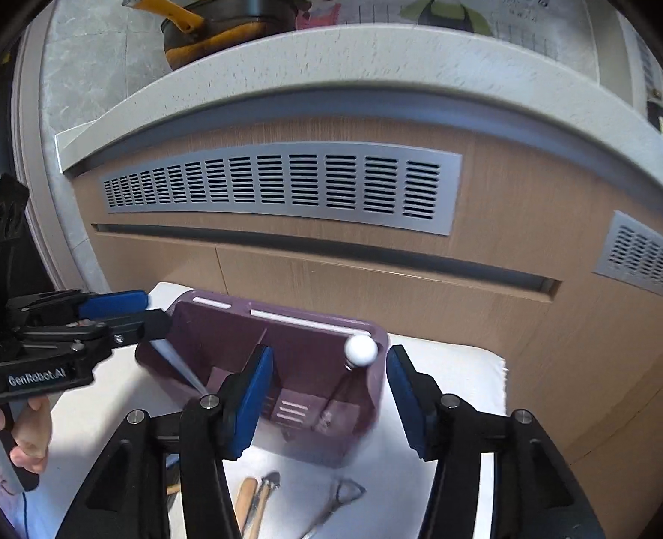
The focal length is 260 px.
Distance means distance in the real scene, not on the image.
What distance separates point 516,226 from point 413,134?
13.2 cm

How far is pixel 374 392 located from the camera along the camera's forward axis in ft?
0.488

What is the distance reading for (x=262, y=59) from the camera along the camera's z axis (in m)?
0.170

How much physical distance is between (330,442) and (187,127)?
0.344 m

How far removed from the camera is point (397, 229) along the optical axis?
0.252 metres

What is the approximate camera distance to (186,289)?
1.308 ft

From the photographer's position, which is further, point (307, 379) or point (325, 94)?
point (307, 379)

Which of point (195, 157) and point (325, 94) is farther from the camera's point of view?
point (195, 157)

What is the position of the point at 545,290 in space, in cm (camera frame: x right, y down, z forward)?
(25.0, 2.1, 23.4)

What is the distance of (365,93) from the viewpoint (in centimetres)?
18.9

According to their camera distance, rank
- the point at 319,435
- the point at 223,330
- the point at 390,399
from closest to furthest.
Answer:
1. the point at 319,435
2. the point at 223,330
3. the point at 390,399

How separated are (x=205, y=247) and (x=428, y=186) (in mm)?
301

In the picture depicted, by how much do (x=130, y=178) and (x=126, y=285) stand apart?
0.323 m

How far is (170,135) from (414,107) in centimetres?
28.6

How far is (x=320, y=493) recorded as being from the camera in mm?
164

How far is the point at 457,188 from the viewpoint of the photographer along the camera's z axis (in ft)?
0.694

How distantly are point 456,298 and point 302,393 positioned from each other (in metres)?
0.197

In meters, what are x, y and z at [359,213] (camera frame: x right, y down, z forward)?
(0.027, -0.055, 0.254)

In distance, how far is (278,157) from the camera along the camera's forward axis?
0.246 meters

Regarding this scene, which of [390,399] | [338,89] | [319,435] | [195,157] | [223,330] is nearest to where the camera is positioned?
[319,435]

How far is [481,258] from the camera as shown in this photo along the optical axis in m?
0.238

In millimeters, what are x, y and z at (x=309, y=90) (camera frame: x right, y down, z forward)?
(-19, -155, 190)
